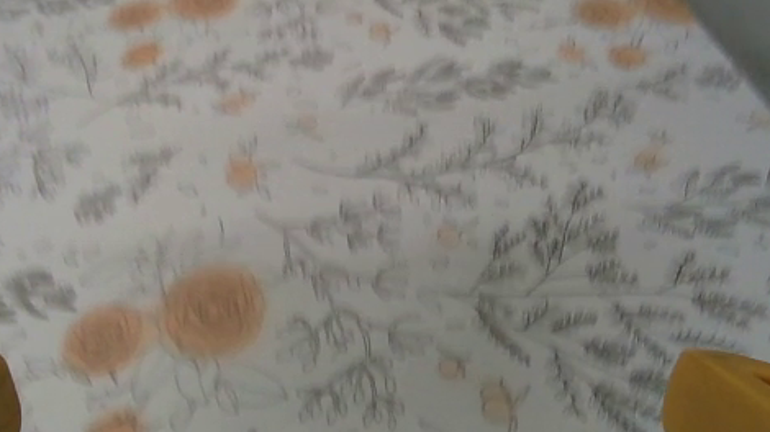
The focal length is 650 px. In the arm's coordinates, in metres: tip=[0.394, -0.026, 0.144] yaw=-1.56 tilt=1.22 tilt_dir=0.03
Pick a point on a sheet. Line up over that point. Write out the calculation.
Sheet: at (341, 228)
Going straight down, the gripper lands: below the picture
Offset right in the picture: about -0.008 m
Offset up in the picture: about 0.119 m
Picture right, in the arm's axes = (cos(yaw), sin(yaw)) = (cos(-1.56), sin(-1.56)) = (0.011, -1.000)
Picture up, in the arm's axes = (-sin(yaw), cos(yaw)) = (1.000, 0.011)
Move = offset right * picture right + offset up * picture up = -0.008 * (0.011, -1.000) + 0.119 * (1.000, 0.011) = (0.119, 0.009) m
Target = tip + move = (0.394, -0.026) + (0.119, 0.009) = (0.513, -0.017) m
Length of the move = sqrt(0.119^2 + 0.009^2) = 0.119 m
Lined up to begin with (within 0.02 m)? 0.119 >= 0.02, so no
